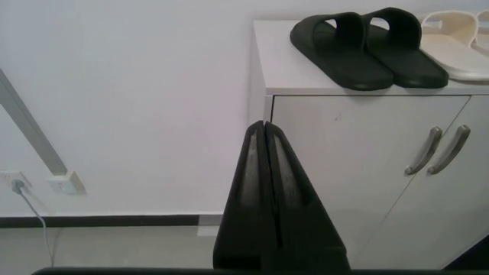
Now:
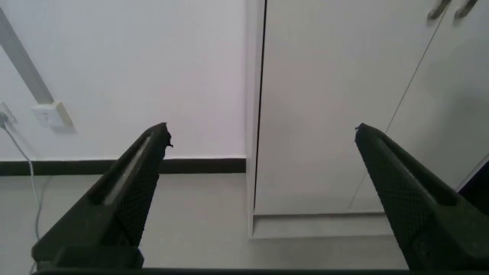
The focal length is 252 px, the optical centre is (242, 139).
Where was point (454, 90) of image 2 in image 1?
[428, 211]
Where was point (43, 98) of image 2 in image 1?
[58, 170]
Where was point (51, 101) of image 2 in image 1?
[65, 172]
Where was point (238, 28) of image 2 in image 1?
[241, 119]
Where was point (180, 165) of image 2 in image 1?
[184, 218]
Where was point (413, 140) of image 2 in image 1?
[393, 239]
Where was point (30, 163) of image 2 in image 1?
[41, 218]
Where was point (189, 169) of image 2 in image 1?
[191, 221]
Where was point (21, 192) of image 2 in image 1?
[33, 244]
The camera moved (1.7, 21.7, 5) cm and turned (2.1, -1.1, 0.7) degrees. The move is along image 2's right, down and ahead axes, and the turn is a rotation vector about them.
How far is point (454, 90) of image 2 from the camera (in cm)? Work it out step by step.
Same point in image 1: (428, 211)
Lens distortion: small
Without the rotation = (428, 211) rotated by (-2.1, 1.1, -0.7) degrees = (439, 220)
Disparity in y = 220 − 90 = 130 px
Pixels from centre = 220 − 139 = 81 px
Depth = (focal length × move down − pixels from centre × move ahead) / disparity = (252 × 21.7 − 81 × 5) / 130 = (5468.4 − 405) / 130 = 5063.4 / 130 = 38.9 cm
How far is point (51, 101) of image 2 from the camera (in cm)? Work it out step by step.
Same point in image 1: (65, 172)
Lens distortion: small
Without the rotation = (65, 172) rotated by (-2.1, 1.1, -0.7) degrees = (72, 183)
Disparity in y = 183 − 101 = 82 px
Pixels from centre = 183 − 139 = 44 px
Depth = (focal length × move down − pixels from centre × move ahead) / disparity = (252 × 21.7 − 44 × 5) / 82 = (5468.4 − 220) / 82 = 5248.4 / 82 = 64.0 cm
